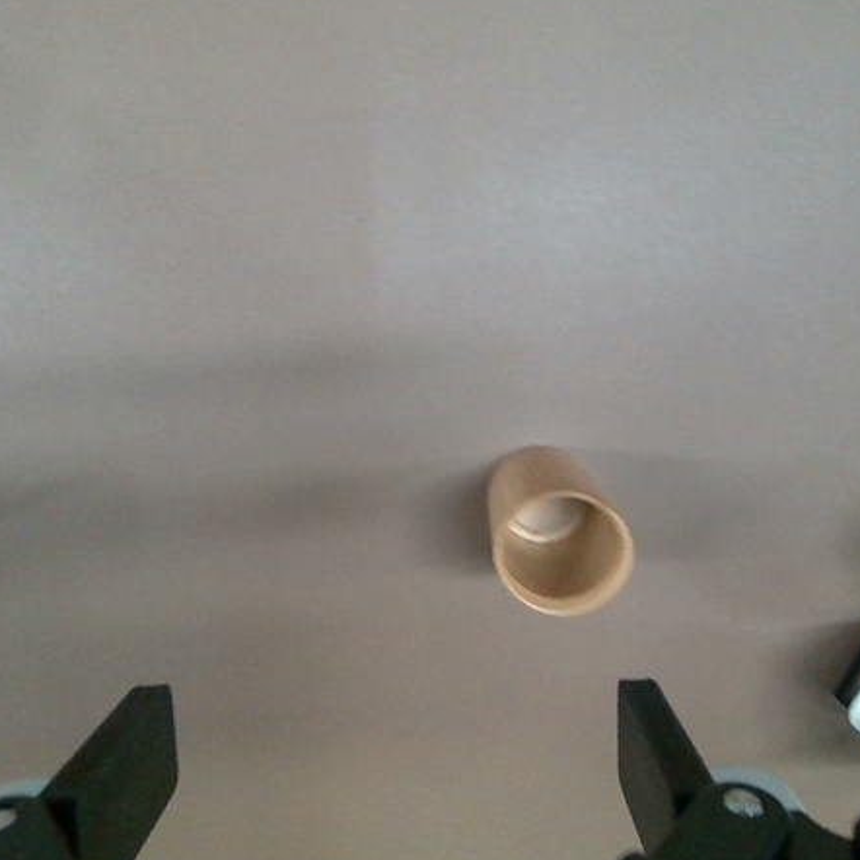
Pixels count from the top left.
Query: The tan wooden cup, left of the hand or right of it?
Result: Right.
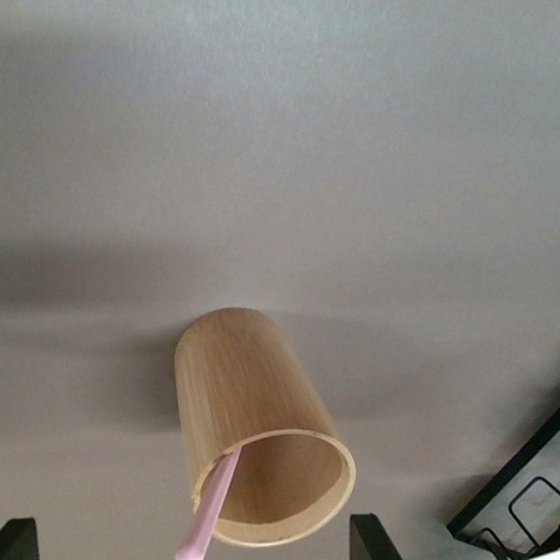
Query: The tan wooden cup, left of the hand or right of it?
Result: Right.
